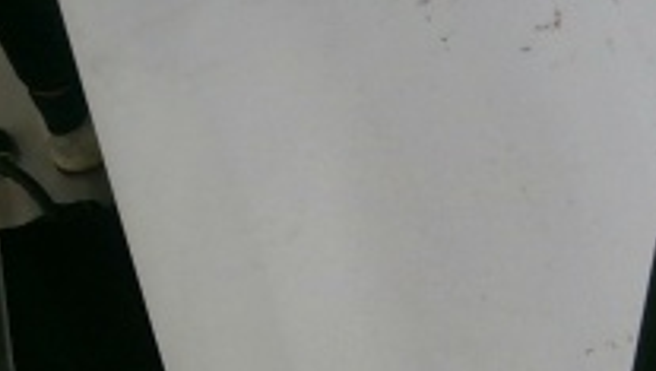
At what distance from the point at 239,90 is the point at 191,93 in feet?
0.083

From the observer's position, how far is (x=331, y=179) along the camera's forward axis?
359 millimetres

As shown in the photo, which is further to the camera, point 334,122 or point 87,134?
point 87,134

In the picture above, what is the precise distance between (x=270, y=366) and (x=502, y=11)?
0.713 ft

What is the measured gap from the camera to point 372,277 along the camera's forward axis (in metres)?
0.353

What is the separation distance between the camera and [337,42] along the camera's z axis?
366 millimetres

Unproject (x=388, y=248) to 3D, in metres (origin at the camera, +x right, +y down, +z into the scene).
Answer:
(0.030, 0.033, 0.355)

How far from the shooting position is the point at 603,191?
0.360 metres

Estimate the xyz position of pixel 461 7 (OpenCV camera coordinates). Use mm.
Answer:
(67, -91, 369)

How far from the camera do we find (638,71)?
36.7 cm

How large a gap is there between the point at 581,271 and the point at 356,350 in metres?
0.119

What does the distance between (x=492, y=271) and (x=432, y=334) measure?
0.044m

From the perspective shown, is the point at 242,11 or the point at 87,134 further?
the point at 87,134

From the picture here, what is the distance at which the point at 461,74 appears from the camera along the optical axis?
0.365 meters

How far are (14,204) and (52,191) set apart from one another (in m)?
0.062

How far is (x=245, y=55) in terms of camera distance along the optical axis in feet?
1.197

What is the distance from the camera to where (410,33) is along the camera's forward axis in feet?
1.205

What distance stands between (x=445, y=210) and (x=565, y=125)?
0.074 metres

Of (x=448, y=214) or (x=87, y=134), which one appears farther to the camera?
(x=87, y=134)

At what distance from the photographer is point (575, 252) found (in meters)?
0.357

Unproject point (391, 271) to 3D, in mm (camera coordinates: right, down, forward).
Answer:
(31, 44, 354)
